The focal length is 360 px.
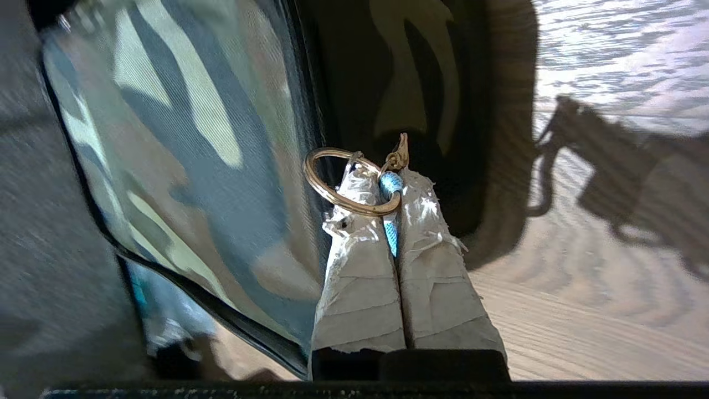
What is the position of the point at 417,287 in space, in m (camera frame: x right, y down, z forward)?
(0.015, 0.020, 0.086)

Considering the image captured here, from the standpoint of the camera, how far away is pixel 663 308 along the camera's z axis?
217 millimetres

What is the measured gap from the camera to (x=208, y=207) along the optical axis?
0.638ft

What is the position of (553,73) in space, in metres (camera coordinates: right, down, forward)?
(0.122, -0.079, 0.218)

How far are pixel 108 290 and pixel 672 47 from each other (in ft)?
2.805

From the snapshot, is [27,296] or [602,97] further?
[27,296]

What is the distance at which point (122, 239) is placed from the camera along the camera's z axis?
1.012ft

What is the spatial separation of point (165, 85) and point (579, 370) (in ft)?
1.087

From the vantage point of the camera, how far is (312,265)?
15.9 cm

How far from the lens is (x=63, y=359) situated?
2.140ft

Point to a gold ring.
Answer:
[362,210]

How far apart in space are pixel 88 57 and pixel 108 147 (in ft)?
0.195

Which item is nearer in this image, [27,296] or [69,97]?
[69,97]

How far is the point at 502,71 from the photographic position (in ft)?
0.777

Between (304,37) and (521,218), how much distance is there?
0.207 m

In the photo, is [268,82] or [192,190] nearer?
[268,82]

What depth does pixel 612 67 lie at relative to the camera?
0.651ft

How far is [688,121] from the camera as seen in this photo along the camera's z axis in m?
0.185
